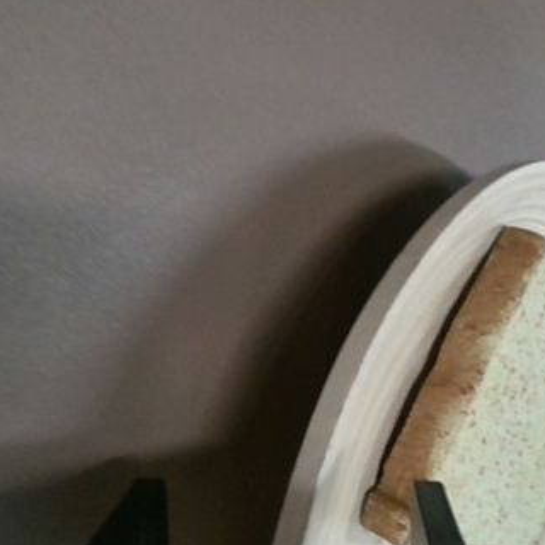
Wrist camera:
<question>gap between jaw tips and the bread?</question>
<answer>11.0 cm.</answer>
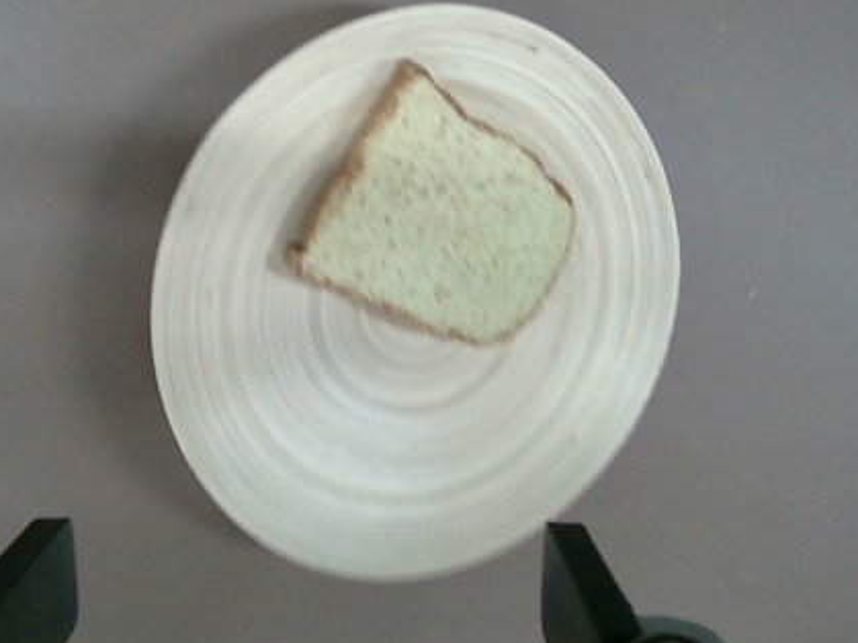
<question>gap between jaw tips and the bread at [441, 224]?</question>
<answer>26.8 cm.</answer>
